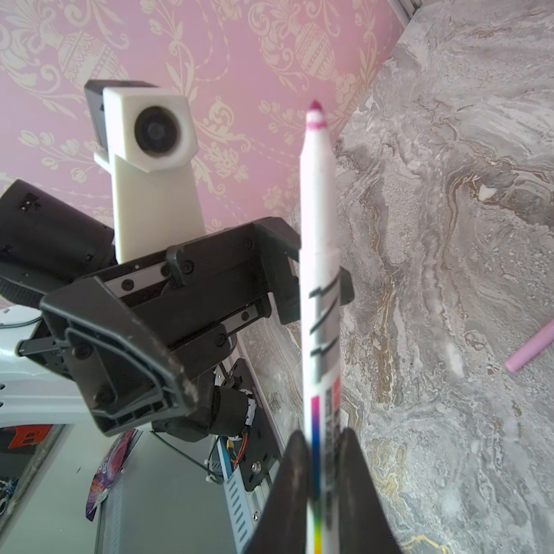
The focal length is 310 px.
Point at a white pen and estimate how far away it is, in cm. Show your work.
Pixel: (318, 240)
Opposite edges: (301, 327), (339, 326)
Size in pixels = √((339 − 301)² + (327 − 326)²) = 38 px
Actual size ≈ 1.0 cm
Distance = focal length × actual size / size in pixels = 310 × 1.0 / 38 = 8.2 cm
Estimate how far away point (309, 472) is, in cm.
8.5
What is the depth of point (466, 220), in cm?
35.6
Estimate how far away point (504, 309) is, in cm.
29.1
